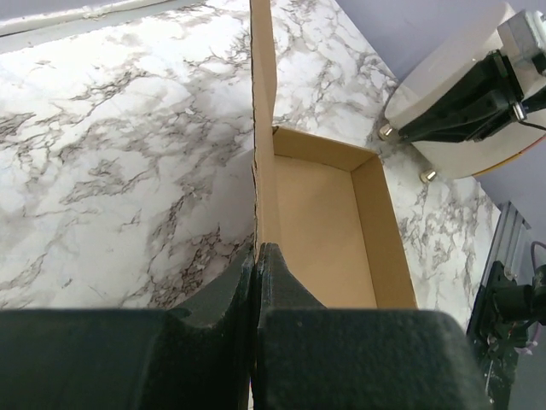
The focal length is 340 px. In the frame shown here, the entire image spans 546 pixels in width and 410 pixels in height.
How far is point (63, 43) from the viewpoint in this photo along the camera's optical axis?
1.257 feet

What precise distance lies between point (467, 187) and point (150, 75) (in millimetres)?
691

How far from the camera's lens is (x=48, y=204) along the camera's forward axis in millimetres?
319

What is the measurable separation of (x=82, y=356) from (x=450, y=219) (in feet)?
2.43

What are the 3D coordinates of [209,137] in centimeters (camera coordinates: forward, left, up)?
(44.1, 8.8, 9.5)

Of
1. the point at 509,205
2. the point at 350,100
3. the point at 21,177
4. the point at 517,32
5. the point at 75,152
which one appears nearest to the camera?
the point at 517,32

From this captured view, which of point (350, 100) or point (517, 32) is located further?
point (350, 100)

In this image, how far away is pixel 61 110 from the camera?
356 mm

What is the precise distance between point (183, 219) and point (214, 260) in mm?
59

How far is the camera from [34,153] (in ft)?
1.07

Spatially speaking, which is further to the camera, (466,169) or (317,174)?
(466,169)

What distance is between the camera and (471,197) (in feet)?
2.45

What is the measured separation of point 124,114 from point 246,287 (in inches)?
14.45

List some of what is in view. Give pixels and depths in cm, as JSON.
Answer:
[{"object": "tray", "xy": [320, 225], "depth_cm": 48.5}]

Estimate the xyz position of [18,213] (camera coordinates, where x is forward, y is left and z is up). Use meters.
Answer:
(0.304, 0.237, -0.003)

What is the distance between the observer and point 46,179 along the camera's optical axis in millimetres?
325

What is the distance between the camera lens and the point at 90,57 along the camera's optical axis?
39.3cm

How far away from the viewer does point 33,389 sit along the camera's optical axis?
0.03 meters
